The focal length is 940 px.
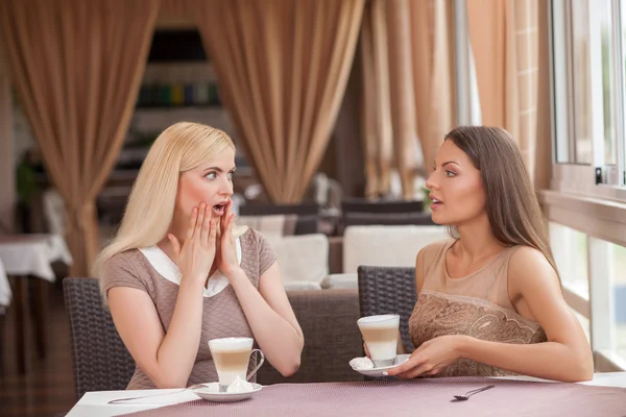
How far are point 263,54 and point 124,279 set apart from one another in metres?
6.42

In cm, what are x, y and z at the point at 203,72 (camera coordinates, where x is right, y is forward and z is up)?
(-158, 1367, 197)

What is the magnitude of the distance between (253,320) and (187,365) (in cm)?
21

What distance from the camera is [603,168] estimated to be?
3.24m

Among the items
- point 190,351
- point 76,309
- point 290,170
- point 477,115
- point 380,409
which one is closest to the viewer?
point 380,409

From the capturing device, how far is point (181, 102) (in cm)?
1360

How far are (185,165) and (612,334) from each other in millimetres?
1788

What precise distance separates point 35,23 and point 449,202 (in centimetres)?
706

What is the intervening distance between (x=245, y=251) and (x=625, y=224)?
1.08 meters

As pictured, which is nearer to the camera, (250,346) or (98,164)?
(250,346)

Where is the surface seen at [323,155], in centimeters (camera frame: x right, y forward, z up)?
(15, 1250, 70)

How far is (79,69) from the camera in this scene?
27.8ft

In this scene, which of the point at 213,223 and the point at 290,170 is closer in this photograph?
the point at 213,223

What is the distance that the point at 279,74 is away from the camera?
8.50 m

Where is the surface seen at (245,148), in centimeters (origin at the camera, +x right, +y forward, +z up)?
(-61, 852, 54)

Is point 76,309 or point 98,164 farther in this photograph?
point 98,164

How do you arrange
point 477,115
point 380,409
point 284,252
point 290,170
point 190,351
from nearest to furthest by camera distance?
1. point 380,409
2. point 190,351
3. point 284,252
4. point 477,115
5. point 290,170

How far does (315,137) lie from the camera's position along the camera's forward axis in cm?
848

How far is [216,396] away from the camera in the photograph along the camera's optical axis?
5.72 ft

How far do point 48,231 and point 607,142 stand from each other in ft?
28.1

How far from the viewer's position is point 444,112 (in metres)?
6.48

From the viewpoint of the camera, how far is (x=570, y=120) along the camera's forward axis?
12.3 ft

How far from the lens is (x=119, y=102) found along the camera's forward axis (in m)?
8.50
